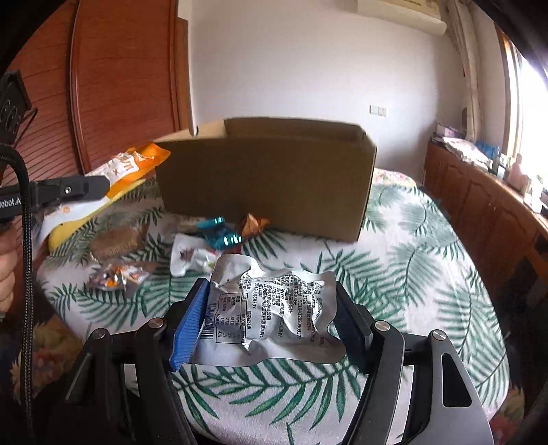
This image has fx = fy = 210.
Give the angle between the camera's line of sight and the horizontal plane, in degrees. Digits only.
34

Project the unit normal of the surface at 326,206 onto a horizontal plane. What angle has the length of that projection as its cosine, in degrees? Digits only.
1

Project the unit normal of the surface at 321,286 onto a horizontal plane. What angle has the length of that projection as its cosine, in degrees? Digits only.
85

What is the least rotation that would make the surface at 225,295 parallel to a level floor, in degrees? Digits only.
26

